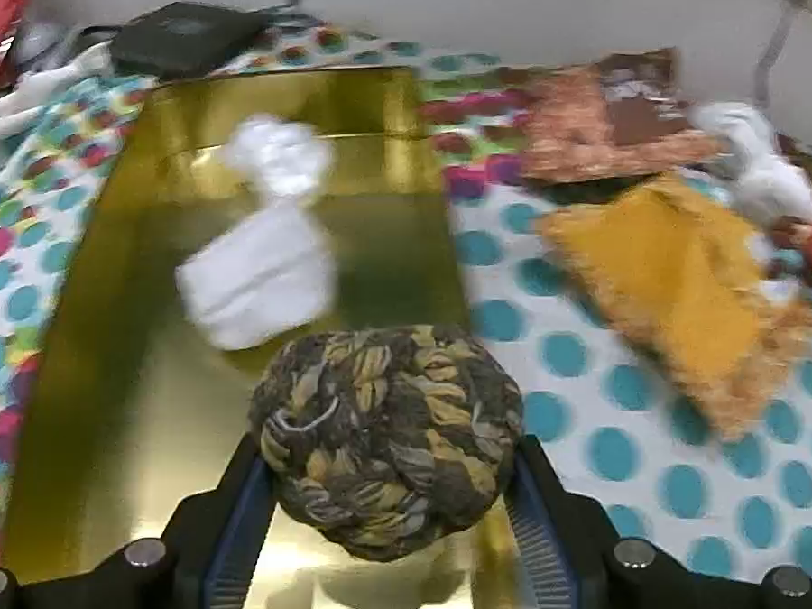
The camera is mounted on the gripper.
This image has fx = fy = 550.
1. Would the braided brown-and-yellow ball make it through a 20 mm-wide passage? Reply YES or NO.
NO
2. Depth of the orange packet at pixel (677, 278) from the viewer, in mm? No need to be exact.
222
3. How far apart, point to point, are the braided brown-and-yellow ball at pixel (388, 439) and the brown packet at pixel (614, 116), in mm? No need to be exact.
276
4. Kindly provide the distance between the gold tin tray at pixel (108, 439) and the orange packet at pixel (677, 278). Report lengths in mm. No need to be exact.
254
